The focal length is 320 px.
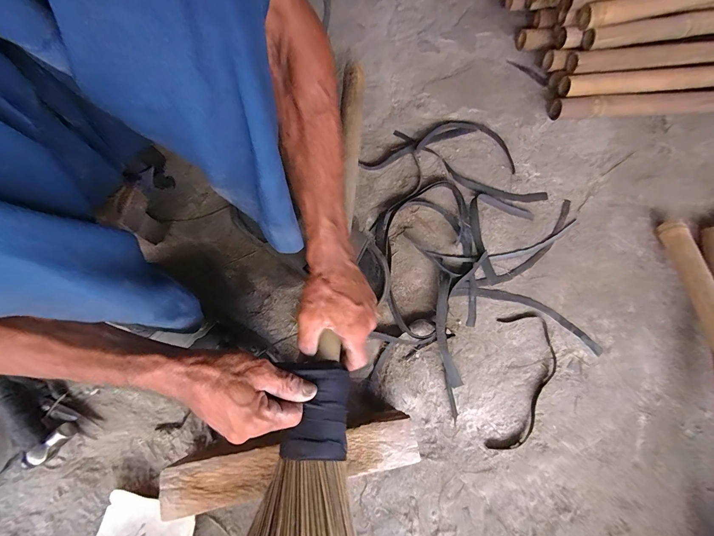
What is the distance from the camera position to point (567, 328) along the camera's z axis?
0.526m

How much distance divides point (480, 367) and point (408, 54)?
2.137 feet

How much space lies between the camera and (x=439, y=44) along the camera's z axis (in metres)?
0.715

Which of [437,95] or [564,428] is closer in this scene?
[564,428]

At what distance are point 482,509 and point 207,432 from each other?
403 mm

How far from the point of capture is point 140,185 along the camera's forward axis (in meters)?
0.462

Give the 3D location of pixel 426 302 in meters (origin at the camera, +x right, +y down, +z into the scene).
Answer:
(0.116, 0.057, 0.528)

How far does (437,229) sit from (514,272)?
5.92 inches

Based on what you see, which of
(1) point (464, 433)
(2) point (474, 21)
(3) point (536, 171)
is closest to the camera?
(1) point (464, 433)

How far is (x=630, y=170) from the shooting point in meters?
0.612

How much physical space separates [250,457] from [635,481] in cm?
54.9

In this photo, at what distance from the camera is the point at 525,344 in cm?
51.5

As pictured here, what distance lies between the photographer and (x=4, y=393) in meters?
0.435

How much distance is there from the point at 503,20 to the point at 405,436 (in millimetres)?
896

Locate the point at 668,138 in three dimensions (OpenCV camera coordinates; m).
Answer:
(0.612, -0.254, 0.627)

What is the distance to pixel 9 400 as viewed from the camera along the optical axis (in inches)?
17.09

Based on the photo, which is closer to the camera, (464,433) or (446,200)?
(464,433)

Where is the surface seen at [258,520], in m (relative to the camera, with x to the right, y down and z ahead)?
(-0.093, 0.239, 0.301)

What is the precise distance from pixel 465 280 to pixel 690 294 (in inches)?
15.05

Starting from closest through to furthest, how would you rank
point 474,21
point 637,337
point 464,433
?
point 464,433, point 637,337, point 474,21

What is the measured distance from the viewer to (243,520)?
42.6cm

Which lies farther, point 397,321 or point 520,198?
point 520,198

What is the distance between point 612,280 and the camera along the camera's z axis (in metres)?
0.550
